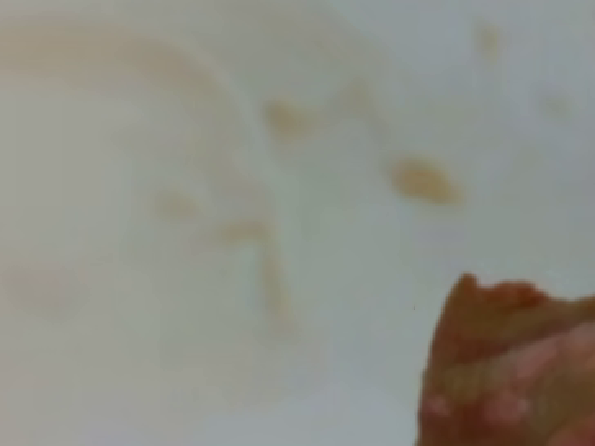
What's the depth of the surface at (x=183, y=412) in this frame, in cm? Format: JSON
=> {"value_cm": 28}
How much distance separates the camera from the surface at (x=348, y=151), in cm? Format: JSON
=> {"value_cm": 34}
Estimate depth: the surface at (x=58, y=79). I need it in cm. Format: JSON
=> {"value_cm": 34}
